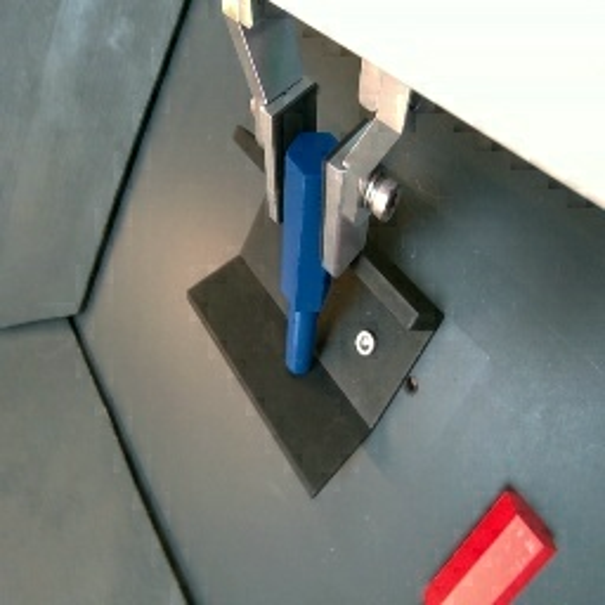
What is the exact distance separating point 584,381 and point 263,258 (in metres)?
0.169

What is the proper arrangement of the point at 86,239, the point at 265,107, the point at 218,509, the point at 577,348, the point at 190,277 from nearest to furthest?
the point at 265,107 → the point at 577,348 → the point at 218,509 → the point at 190,277 → the point at 86,239

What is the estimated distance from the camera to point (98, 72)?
0.980 feet

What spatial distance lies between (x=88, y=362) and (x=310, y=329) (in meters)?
0.275

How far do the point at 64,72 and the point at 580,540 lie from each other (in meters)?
0.400

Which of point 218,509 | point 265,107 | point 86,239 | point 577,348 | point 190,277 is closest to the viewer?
point 265,107

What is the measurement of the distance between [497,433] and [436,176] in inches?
3.81

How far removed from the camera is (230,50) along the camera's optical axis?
0.876ft

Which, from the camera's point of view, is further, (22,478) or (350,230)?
(22,478)

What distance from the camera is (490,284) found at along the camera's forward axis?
170 mm

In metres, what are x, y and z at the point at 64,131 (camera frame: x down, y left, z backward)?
(-0.109, 0.197, -0.311)

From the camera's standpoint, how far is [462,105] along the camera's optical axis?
0.062 metres

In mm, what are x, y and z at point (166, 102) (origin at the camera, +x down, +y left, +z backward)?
(-125, 108, -306)

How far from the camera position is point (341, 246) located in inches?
5.15

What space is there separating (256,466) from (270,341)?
7.1cm

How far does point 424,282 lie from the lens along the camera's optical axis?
0.187 m

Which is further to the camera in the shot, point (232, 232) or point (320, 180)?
point (232, 232)

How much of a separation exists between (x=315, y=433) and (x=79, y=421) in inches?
9.75

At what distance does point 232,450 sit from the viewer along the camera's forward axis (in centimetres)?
25.4

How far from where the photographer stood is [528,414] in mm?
160

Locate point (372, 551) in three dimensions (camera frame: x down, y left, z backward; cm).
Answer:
(10.1, -4.1, -19.7)

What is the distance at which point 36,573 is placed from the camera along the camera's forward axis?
0.273 m

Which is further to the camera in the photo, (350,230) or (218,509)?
(218,509)
